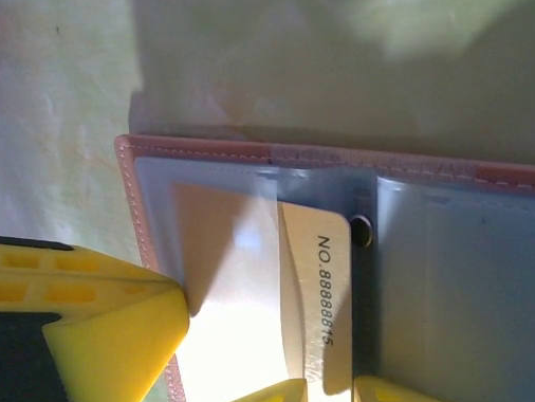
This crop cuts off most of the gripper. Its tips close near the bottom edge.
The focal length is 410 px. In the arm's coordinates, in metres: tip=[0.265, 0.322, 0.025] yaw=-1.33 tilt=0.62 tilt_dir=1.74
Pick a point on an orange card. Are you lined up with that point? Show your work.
Orange card: pixel (317, 288)
Going straight down, the gripper lands at: (338, 387)
Offset right in the image ≈ -0.005 m
Offset up in the image ≈ 0.025 m
Image right, in the arm's axes = (cos(yaw), sin(yaw)) = (cos(-1.33), sin(-1.33)) = (0.238, -0.971)
Image up, in the arm's axes = (-sin(yaw), cos(yaw)) = (0.971, 0.238)
Move = offset right × image right + offset up × image up = -0.005 × (0.238, -0.971) + 0.025 × (0.971, 0.238) = (0.023, 0.011) m
Target = tip + move = (0.265, 0.322) + (0.023, 0.011) = (0.288, 0.333) m
Length of the move = √(0.023² + 0.011²) = 0.025 m
Lined up (within 0.02 m)? 0.025 ≥ 0.02, so no
